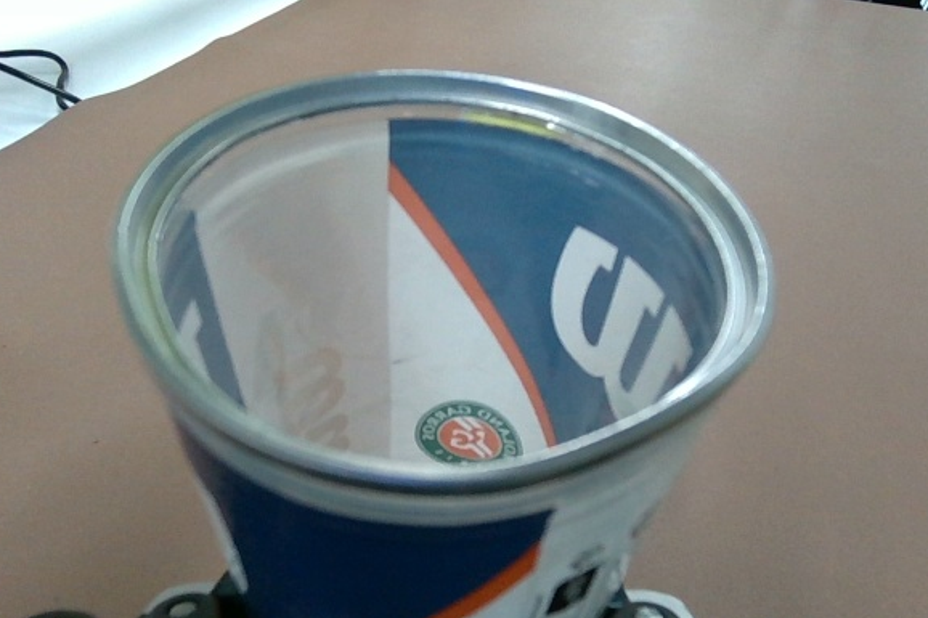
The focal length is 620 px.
[INFO] in-plane offset from the gripper axis to the can at (448,365): right by 0.2 inches and up by 2.1 inches
[INFO] remaining stroke from the jaw tips to the can at (448,365): 0.5 inches
